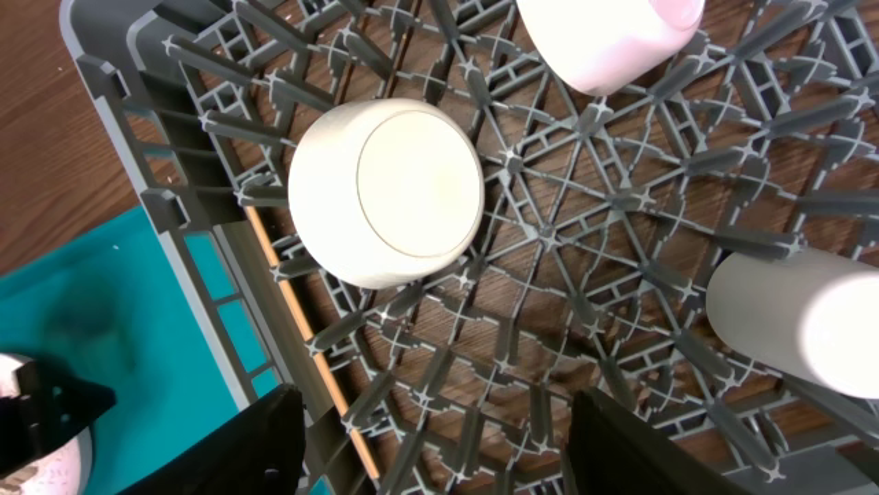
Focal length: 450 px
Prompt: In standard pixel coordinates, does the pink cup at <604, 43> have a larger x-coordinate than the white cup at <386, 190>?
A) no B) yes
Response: B)

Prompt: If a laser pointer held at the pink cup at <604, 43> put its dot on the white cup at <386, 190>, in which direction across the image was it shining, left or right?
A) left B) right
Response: A)

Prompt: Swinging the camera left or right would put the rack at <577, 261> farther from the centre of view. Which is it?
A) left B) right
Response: A)

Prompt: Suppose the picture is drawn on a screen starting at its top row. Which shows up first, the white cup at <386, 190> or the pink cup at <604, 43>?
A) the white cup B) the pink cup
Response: B)

